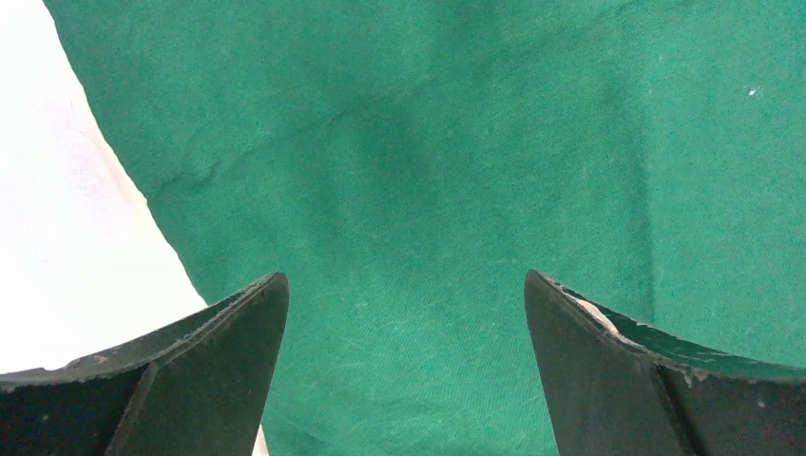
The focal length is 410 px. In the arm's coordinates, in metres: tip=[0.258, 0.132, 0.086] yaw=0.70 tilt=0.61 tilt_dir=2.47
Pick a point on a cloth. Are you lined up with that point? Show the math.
Cloth: pixel (401, 151)
Where the gripper would land if it went straight down: (425, 222)
Error right in the picture ≈ -0.012 m
Error up in the picture ≈ 0.038 m
Picture right, in the arm's axes = (cos(yaw), sin(yaw)) = (cos(0.70), sin(0.70)) = (0.765, 0.644)
Picture up, in the arm's axes = (-sin(yaw), cos(yaw)) = (-0.644, 0.765)
Move = error right · picture right + error up · picture up = -0.012 · (0.765, 0.644) + 0.038 · (-0.644, 0.765) = (-0.034, 0.021) m
Target = tip + move = (0.258, 0.132) + (-0.034, 0.021) = (0.224, 0.153) m
Distance to move = √((-0.034)² + 0.021²) = 0.040 m
Lined up (within 0.02 m)? 0.040 ≥ 0.02, so no
